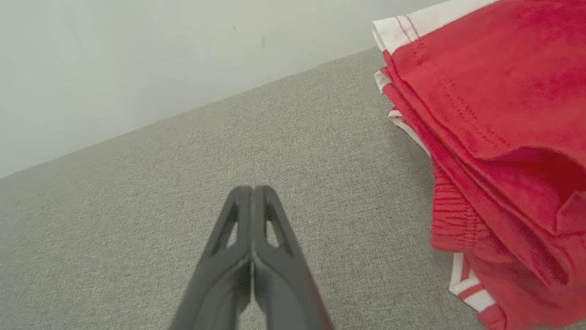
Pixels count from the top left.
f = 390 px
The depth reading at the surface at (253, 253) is 0.081 meters.
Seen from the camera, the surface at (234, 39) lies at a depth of 0.562 meters.
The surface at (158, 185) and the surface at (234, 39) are 0.314 meters apart.
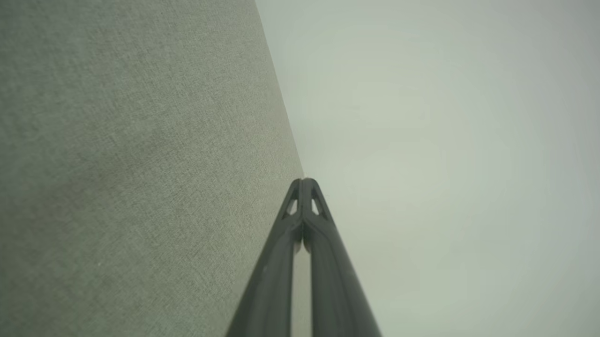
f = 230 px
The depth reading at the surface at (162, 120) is 0.131 meters.
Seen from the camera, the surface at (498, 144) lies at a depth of 0.541 meters.
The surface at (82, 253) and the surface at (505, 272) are 1.019 meters apart.
